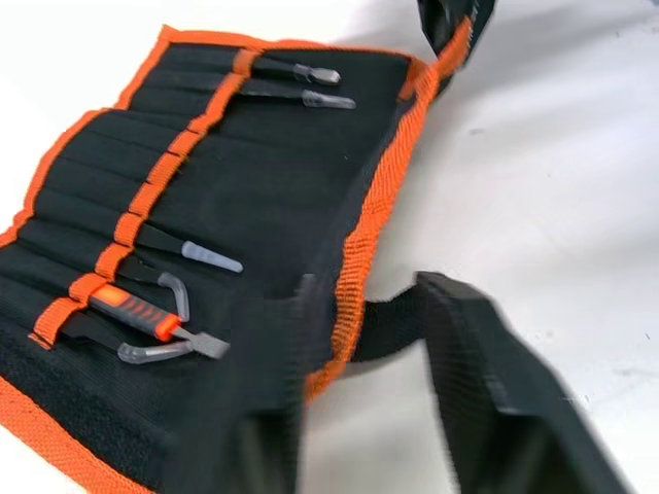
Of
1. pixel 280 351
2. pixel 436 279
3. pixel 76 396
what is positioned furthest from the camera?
pixel 76 396

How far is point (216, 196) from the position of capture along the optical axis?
162 mm

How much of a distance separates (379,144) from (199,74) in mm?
109

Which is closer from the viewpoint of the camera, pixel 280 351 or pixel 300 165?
pixel 280 351

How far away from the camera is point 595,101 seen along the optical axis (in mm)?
171

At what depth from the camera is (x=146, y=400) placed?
12.7cm

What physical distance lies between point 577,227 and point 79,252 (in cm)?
18.7

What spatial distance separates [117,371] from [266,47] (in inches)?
6.42

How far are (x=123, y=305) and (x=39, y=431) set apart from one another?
4.5cm

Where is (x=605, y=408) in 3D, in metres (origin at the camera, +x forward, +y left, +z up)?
(0.117, -0.082, -0.047)

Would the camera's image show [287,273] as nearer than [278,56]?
Yes

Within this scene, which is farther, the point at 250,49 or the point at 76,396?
the point at 250,49

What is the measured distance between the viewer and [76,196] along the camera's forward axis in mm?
171

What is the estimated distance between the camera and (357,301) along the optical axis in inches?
4.33

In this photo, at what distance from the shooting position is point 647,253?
0.444 ft

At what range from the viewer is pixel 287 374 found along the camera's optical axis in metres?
0.06

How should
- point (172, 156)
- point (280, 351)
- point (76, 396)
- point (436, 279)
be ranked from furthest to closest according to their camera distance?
point (172, 156) > point (76, 396) > point (436, 279) > point (280, 351)

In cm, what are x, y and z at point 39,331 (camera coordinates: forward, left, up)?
(14.5, 10.2, -3.1)

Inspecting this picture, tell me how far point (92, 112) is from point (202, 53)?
70 mm

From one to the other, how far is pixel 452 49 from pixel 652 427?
0.446 feet

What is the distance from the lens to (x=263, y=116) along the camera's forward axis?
0.18m

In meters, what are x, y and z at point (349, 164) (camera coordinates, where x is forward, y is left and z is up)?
(0.155, -0.009, 0.031)

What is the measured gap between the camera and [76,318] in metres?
0.15
